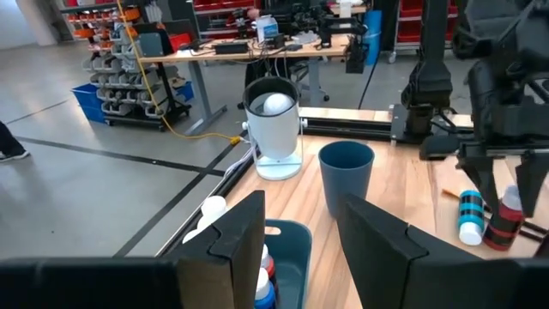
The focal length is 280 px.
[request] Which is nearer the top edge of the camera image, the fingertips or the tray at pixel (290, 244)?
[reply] the fingertips
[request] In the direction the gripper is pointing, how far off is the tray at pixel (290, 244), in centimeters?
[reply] 23.0
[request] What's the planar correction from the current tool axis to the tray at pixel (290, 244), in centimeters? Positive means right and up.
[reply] 0.8, -19.4
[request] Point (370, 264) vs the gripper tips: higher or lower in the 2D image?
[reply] lower
